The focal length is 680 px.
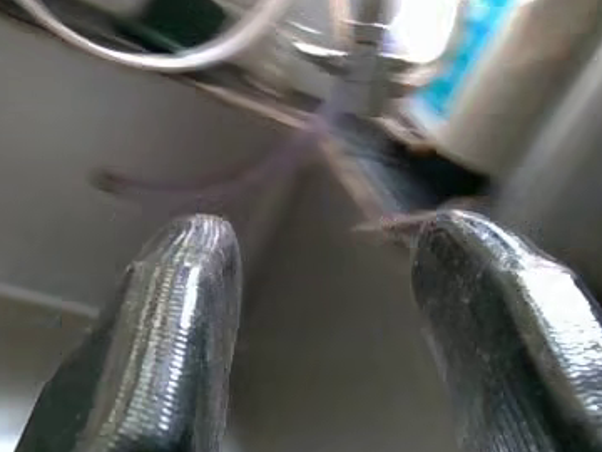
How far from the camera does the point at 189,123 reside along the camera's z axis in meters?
0.504

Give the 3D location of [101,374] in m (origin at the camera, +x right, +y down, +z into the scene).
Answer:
(-0.018, 0.014, 0.061)

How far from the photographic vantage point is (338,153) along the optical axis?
19.59 inches

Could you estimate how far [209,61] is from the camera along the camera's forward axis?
0.472 m

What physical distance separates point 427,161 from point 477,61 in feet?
0.279

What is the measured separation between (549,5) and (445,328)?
39.2 cm

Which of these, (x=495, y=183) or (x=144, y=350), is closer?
(x=144, y=350)

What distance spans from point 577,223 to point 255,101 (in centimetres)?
24.9

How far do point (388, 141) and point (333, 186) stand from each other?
86 millimetres

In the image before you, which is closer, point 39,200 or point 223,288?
point 223,288

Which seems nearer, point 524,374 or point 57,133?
point 524,374

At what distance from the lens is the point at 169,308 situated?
68 millimetres

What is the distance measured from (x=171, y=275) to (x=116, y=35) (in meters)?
0.430

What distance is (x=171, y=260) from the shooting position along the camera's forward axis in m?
0.076

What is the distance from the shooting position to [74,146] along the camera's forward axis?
48.8 cm

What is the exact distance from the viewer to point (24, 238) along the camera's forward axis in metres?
0.514

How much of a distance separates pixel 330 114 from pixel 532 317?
465 millimetres

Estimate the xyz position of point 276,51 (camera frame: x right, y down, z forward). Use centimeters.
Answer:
(-1.9, -14.0, 52.3)

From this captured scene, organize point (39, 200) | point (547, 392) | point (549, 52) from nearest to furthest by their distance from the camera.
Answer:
point (547, 392) → point (549, 52) → point (39, 200)

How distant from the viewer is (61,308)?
544 millimetres

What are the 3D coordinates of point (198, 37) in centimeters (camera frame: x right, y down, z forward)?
(-8.0, -14.6, 50.6)

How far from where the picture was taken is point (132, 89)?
0.479 meters

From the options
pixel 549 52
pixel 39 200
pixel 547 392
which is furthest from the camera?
pixel 39 200
